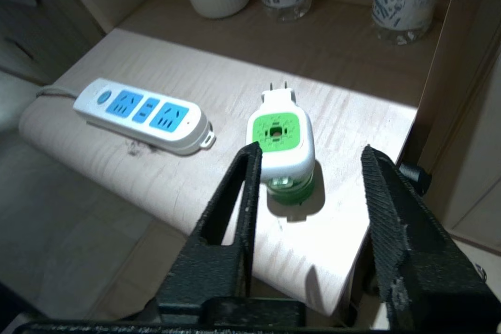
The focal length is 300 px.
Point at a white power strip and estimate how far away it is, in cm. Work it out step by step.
Location: (162, 120)
Endpoints: (138, 139), (155, 93)
Size in the image = √((155 − 138)² + (139 − 93)²) = 49 px
Real size ≈ 5.6 cm
Distance from the camera = focal length × real size ÷ size in the image = 300 × 5.6 ÷ 49 = 34.3 cm
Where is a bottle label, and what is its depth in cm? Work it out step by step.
Location: (403, 12)
Endpoints: (373, 12), (433, 12)
Size in the image = 433 − 373 = 60 px
Real size ≈ 6.4 cm
Distance from the camera = focal length × real size ÷ size in the image = 300 × 6.4 ÷ 60 = 32.0 cm
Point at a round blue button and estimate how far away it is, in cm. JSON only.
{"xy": [103, 97], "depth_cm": 35.5}
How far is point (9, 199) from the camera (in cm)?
131.3
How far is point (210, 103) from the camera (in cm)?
36.8
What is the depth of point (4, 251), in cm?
117.2
